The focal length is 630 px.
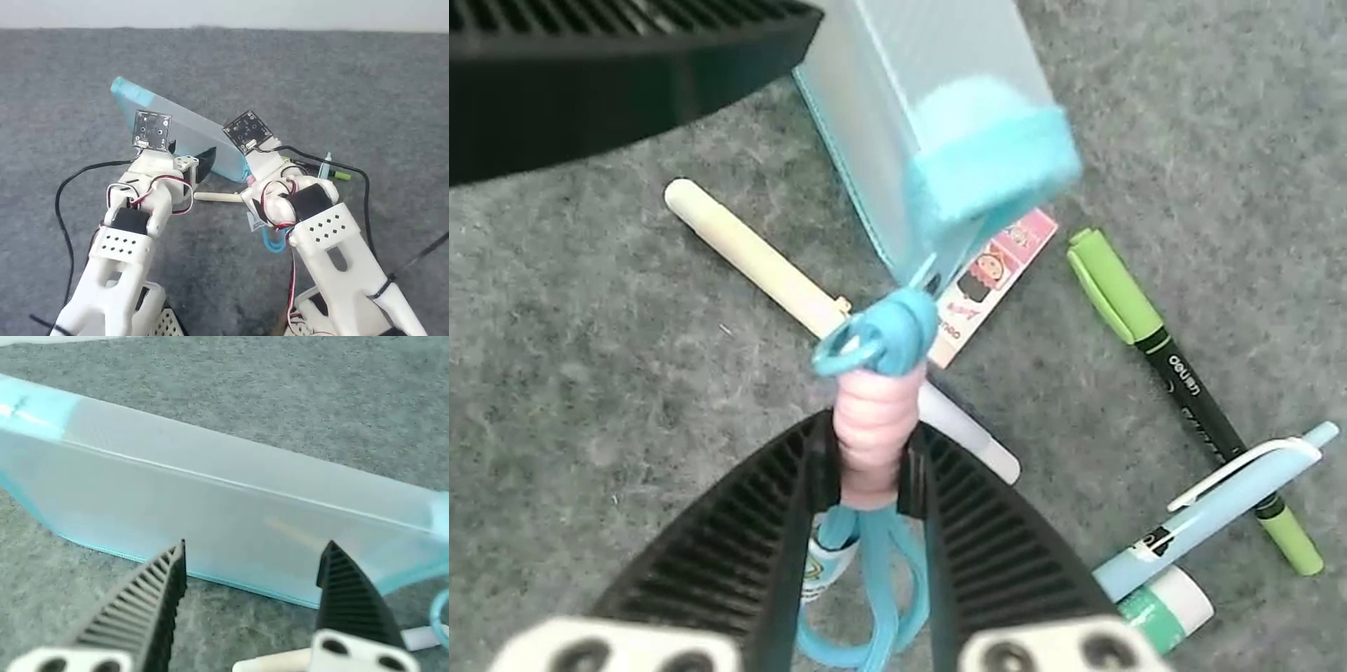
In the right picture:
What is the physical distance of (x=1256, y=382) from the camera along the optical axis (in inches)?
8.78

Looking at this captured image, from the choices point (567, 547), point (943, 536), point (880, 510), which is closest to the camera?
point (943, 536)

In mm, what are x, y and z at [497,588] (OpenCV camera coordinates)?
(-128, 78, 196)

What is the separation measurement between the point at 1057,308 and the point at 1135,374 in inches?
1.41

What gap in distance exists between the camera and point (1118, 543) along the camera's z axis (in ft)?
0.707

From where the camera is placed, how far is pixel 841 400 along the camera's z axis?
0.126 m

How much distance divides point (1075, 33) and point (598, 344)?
0.637 feet

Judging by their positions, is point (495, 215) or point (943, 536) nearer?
point (943, 536)

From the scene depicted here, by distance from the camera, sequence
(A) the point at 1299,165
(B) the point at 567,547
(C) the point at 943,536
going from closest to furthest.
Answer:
(C) the point at 943,536 < (B) the point at 567,547 < (A) the point at 1299,165

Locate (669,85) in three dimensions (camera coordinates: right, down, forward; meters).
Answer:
(-0.035, -0.036, 0.091)

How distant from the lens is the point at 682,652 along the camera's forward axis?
7.3 cm

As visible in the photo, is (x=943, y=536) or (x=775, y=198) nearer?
(x=943, y=536)

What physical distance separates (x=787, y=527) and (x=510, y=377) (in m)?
0.147

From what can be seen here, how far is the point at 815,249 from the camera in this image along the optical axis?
21.0 cm

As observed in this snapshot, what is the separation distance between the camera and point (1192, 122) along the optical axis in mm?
228

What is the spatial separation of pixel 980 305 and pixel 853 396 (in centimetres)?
9.0

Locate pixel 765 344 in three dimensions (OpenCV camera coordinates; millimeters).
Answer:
(-48, 2, 207)

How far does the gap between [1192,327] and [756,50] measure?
0.584ft

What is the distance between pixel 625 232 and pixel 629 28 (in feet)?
0.433

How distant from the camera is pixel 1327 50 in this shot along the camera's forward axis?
0.778 ft

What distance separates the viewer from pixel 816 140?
21.2 centimetres

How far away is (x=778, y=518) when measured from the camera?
0.332ft

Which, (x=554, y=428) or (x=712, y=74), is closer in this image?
(x=712, y=74)
